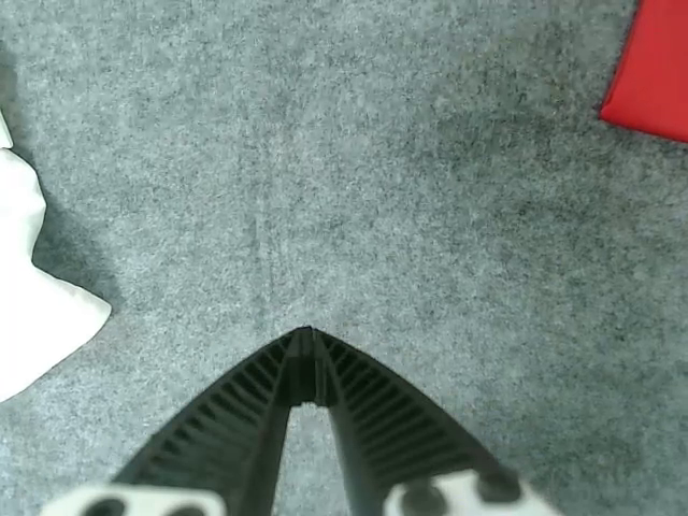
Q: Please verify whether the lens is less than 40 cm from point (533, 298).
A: yes
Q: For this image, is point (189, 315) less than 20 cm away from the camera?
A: no
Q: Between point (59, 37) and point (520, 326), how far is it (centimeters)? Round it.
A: 27
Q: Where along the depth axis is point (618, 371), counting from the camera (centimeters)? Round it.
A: 24
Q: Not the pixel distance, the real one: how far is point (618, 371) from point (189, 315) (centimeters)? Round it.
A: 22
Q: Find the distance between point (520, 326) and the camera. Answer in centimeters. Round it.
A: 24
